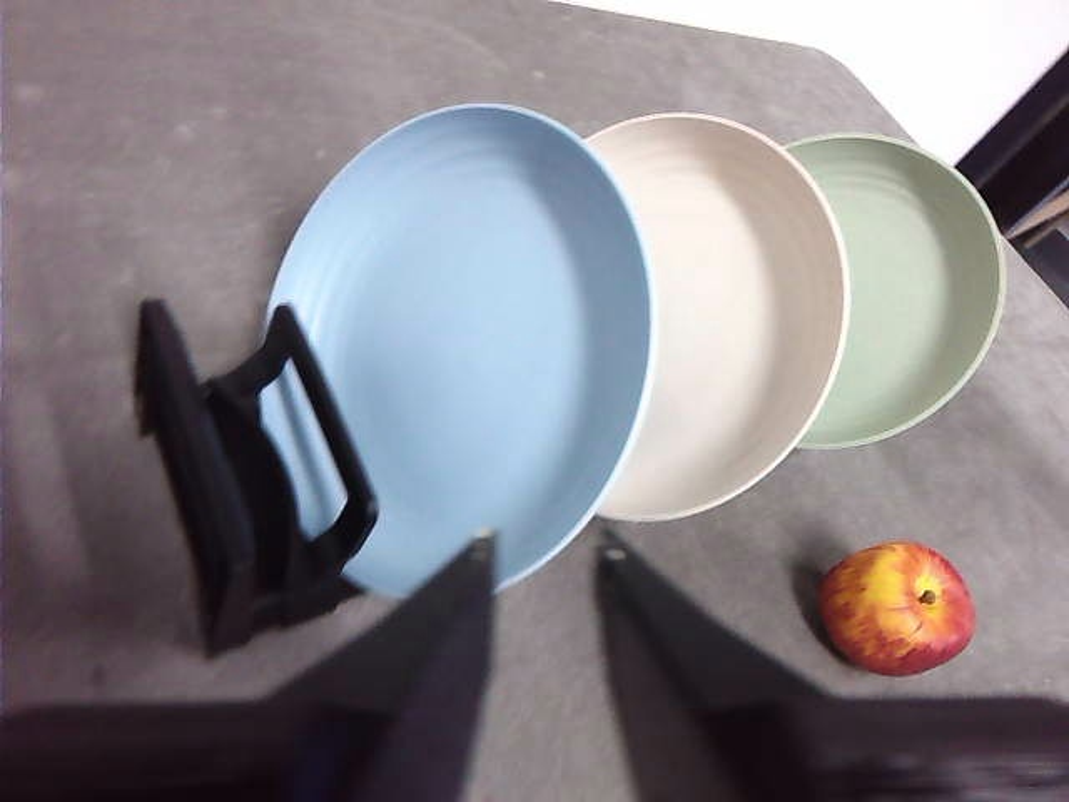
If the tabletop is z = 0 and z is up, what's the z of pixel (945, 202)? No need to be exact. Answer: ~7 inches
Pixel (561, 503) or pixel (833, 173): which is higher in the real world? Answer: pixel (833, 173)
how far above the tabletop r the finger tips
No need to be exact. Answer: ~9 inches
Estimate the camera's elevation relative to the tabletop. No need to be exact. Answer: ~13 inches
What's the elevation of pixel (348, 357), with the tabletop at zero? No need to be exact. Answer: ~2 inches
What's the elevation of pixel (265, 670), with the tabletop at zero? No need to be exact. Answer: ~0 inches
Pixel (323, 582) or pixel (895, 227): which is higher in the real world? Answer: pixel (895, 227)
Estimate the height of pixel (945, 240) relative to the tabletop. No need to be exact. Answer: ~6 inches
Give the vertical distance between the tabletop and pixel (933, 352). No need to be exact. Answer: ~4 inches
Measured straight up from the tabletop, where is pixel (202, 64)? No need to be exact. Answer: ~0 inches
